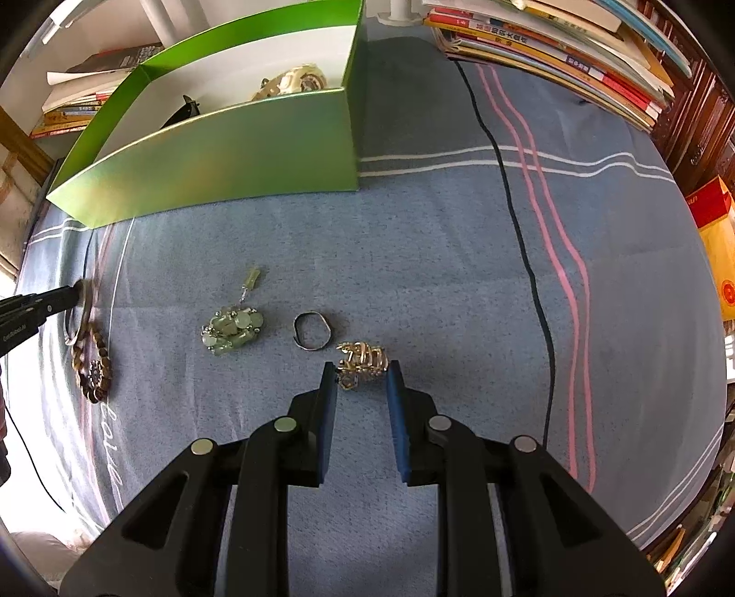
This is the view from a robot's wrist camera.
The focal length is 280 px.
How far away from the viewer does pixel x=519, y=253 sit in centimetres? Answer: 14.3
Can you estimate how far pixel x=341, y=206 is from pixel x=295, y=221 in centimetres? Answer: 2.9
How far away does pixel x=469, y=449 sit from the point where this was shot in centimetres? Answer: 6.5
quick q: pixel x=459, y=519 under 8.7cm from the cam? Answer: yep
